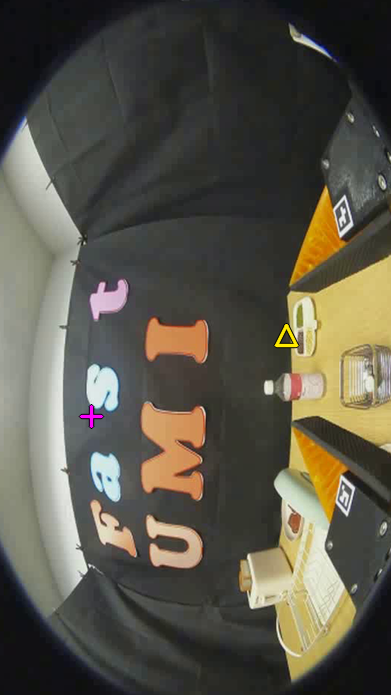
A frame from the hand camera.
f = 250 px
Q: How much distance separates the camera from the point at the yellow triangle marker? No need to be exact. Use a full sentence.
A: Measured from the camera, the point at the yellow triangle marker is 78 centimeters away.
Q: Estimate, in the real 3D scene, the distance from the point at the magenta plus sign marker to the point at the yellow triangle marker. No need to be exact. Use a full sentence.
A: The distance of the point at the magenta plus sign marker from the point at the yellow triangle marker is about 88 centimeters.
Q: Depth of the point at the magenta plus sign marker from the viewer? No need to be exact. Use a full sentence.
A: The distance between the lens and the point at the magenta plus sign marker is 85 centimeters.
